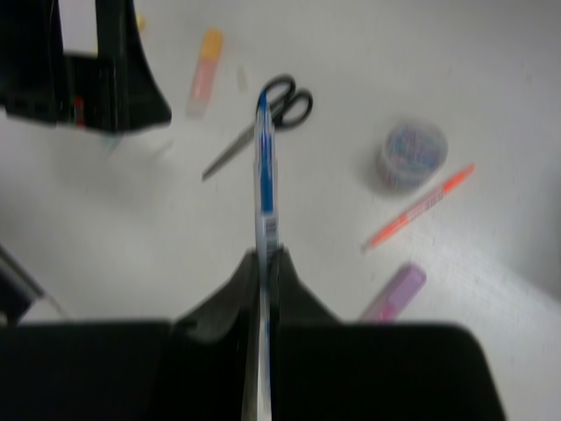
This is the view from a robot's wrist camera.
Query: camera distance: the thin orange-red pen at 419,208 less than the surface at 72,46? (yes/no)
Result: Yes
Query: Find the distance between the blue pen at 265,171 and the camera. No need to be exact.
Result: 0.14 m
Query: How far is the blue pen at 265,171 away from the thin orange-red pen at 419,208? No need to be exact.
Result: 0.27 m
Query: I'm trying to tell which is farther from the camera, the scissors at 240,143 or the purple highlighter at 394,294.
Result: The scissors
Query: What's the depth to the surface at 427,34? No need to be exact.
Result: 0.41 m
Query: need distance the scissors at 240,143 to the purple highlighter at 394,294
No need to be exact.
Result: 0.23 m
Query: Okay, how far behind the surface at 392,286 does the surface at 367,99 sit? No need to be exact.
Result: 0.06 m
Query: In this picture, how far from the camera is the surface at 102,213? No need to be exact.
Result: 0.41 m
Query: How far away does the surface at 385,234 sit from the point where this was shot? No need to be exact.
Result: 0.36 m
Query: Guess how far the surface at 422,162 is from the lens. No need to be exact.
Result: 0.33 m
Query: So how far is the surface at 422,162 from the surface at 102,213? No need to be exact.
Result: 0.36 m
